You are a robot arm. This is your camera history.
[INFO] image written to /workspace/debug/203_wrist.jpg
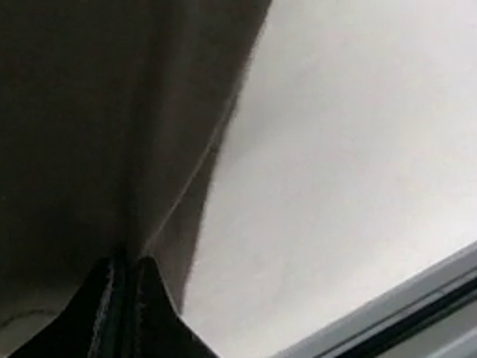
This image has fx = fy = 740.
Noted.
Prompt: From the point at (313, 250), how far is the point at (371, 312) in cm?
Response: 3.7cm

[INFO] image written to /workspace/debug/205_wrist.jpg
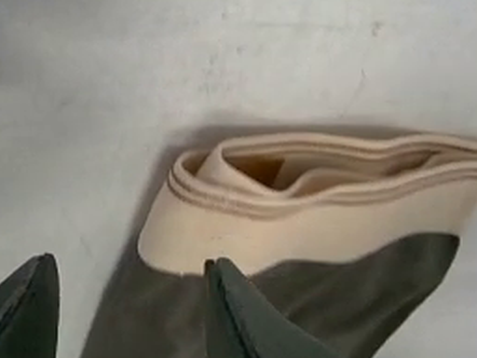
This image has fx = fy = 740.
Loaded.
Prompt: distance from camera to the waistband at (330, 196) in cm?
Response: 23.7cm

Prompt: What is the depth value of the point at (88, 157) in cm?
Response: 20.2cm

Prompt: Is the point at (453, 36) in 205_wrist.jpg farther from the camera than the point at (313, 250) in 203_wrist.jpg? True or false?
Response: true

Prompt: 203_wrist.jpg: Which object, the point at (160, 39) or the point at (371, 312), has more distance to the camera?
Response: the point at (371, 312)

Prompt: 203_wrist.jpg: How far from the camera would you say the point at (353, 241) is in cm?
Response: 19.5cm

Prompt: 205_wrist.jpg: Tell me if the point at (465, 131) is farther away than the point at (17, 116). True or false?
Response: true

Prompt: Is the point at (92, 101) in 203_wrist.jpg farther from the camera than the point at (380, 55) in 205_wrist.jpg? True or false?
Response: false

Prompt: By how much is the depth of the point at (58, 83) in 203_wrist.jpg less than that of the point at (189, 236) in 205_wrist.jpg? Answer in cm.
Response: 8.2cm

